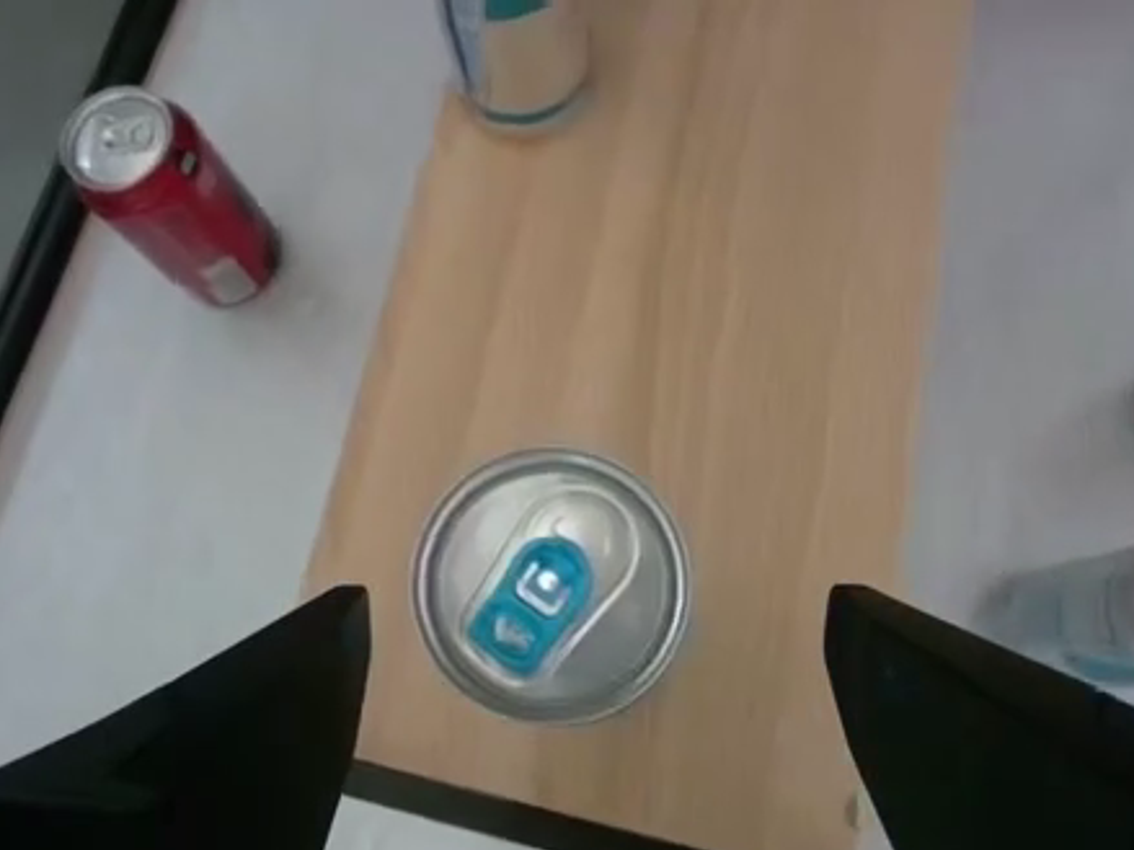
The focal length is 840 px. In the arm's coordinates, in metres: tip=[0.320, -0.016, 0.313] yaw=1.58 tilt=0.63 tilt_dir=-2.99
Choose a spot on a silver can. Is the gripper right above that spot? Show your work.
Silver can: at (548, 556)
Where the gripper would land: (595, 643)
Gap right in the image ≈ -0.008 m
Gap up in the image ≈ 0.015 m
Image right, in the arm's axes = (cos(yaw), sin(yaw)) = (cos(1.58), sin(1.58)) = (-0.009, 1.000)
Image up, in the arm's axes = (-sin(yaw), cos(yaw)) = (-1.000, -0.009)
Move = gap right × image right + gap up × image up = -0.008 × (-0.009, 1.000) + 0.015 × (-1.000, -0.009) = (-0.015, -0.008) m
New position = tip + move = (0.320, -0.016) + (-0.015, -0.008) = (0.305, -0.024) m
Length of the move = √((-0.015)² + (-0.008)²) = 0.017 m
Lined up (within 0.02 m)? 0.017 < 0.02, so yes
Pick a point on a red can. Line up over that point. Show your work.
Red can: at (153, 179)
Where the gripper would land: (595, 643)
Gap right in the image ≈ -0.194 m
Gap up in the image ≈ 0.219 m
Image right, in the arm's axes = (cos(yaw), sin(yaw)) = (cos(1.58), sin(1.58)) = (-0.009, 1.000)
Image up, in the arm's axes = (-sin(yaw), cos(yaw)) = (-1.000, -0.009)
Move = gap right × image right + gap up × image up = -0.194 × (-0.009, 1.000) + 0.219 × (-1.000, -0.009) = (-0.217, -0.196) m
New position = tip + move = (0.320, -0.016) + (-0.217, -0.196) = (0.103, -0.212) m
Length of the move = √((-0.217)² + (-0.196)²) = 0.292 m
Lined up already (within 0.02 m)? 0.292 ≥ 0.02, so no
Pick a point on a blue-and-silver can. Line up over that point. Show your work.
Blue-and-silver can: at (520, 42)
Where the gripper would land: (595, 643)
Gap right in the image ≈ -0.020 m
Gap up in the image ≈ 0.206 m
Image right, in the arm's axes = (cos(yaw), sin(yaw)) = (cos(1.58), sin(1.58)) = (-0.009, 1.000)
Image up, in the arm's axes = (-sin(yaw), cos(yaw)) = (-1.000, -0.009)
Move = gap right × image right + gap up × image up = -0.020 × (-0.009, 1.000) + 0.206 × (-1.000, -0.009) = (-0.206, -0.022) m
New position = tip + move = (0.320, -0.016) + (-0.206, -0.022) = (0.114, -0.038) m
Length of the move = √((-0.206)² + (-0.022)²) = 0.207 m
Lined up already (within 0.02 m)? 0.207 ≥ 0.02, so no
